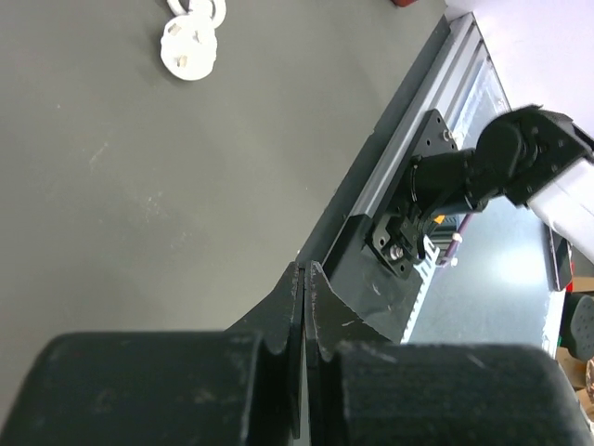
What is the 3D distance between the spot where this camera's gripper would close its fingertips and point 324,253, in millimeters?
173

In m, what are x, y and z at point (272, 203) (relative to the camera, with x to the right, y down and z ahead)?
(-0.022, -0.014, 0.267)

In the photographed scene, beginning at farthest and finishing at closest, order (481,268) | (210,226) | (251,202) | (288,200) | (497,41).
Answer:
1. (497,41)
2. (481,268)
3. (288,200)
4. (251,202)
5. (210,226)

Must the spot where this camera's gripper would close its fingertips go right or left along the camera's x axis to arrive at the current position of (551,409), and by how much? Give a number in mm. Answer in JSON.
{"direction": "right", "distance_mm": 20}

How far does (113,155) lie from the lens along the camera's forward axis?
197mm

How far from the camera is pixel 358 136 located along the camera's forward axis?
13.26 inches

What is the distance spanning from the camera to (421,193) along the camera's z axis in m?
0.36

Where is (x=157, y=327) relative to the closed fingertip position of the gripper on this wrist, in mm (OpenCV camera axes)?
(-84, 41, 59)

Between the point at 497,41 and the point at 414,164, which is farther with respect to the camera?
the point at 497,41

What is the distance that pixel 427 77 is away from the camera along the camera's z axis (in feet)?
1.45

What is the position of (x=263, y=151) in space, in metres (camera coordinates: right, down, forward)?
(-0.028, -0.052, 0.263)

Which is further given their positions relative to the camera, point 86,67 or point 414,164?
point 414,164

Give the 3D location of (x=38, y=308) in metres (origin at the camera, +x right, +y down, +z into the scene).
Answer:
(-0.126, 0.040, 0.172)

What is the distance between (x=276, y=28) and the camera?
0.28 meters

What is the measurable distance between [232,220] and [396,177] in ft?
0.62

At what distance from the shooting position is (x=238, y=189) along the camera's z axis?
248 mm

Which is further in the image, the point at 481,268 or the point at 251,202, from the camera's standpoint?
the point at 481,268

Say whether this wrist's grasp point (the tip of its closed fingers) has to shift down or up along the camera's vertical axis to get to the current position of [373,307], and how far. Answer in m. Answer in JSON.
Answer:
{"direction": "down", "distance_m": 0.056}

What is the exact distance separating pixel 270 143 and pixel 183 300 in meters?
0.13

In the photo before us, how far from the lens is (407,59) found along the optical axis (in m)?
0.40

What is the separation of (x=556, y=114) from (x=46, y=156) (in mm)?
348

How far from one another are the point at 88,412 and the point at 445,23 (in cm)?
59.0

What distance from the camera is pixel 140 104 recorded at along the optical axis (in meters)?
0.21

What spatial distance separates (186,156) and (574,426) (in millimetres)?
224

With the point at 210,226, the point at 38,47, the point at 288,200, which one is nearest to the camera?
the point at 38,47

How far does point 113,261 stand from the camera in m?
0.19

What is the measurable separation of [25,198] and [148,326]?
0.09 metres
